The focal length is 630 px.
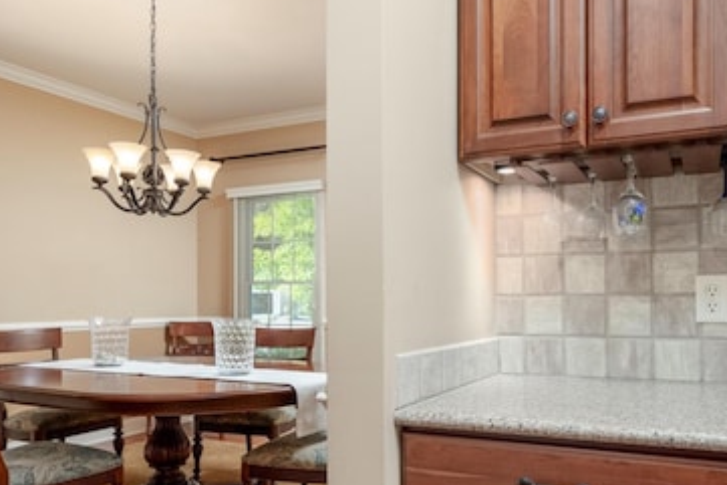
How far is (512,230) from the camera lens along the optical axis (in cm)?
179

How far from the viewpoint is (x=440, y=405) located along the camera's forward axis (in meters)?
1.26

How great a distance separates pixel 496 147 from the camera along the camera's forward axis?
1487mm

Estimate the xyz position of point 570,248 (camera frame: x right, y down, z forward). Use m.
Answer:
(0.58, 0.02, 1.71)

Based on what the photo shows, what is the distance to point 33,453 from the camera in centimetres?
250

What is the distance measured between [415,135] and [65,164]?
3941 mm

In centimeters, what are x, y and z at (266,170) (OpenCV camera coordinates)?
(-77, -57, 525)

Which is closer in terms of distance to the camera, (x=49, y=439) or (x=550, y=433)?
(x=550, y=433)

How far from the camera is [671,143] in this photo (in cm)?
135

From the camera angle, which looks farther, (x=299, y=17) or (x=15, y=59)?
(x=15, y=59)

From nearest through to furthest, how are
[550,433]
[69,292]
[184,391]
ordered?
[550,433] → [184,391] → [69,292]

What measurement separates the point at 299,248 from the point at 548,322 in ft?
11.4

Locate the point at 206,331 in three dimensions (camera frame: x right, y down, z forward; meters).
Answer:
(-1.17, 0.68, 4.77)

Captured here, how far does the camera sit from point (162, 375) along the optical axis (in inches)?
115

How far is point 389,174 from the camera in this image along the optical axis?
1234 mm

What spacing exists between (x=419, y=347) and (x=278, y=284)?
387 centimetres

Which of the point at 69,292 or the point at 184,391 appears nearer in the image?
the point at 184,391

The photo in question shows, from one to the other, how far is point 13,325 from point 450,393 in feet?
12.1

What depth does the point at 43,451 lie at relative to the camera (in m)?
2.55

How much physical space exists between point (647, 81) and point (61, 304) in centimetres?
422

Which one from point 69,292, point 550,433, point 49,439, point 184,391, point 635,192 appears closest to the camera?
point 550,433

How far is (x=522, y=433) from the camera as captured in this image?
1.10m

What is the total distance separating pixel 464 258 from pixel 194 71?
10.7ft
